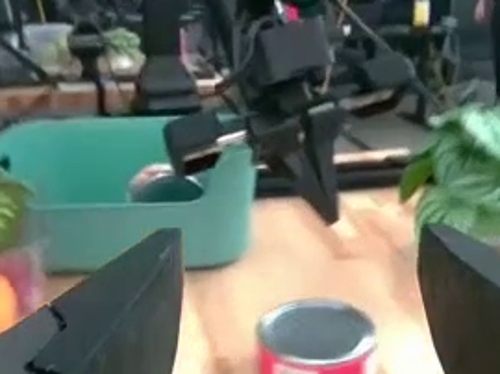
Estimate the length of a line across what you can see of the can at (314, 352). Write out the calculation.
Real size ≈ 8.1 cm
Edge pixels: (256, 352), (376, 352)
Size in pixels = 376 − 256 = 120 px
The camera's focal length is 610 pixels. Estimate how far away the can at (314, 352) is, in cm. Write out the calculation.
Depth = focal length × real size ÷ size in pixels = 610 × 8.1 ÷ 120 = 41.2 cm
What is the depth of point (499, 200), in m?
0.562
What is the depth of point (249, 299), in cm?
53.4
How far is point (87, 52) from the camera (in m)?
1.786
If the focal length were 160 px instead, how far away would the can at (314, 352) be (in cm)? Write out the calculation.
Depth = focal length × real size ÷ size in pixels = 160 × 8.1 ÷ 120 = 10.8 cm
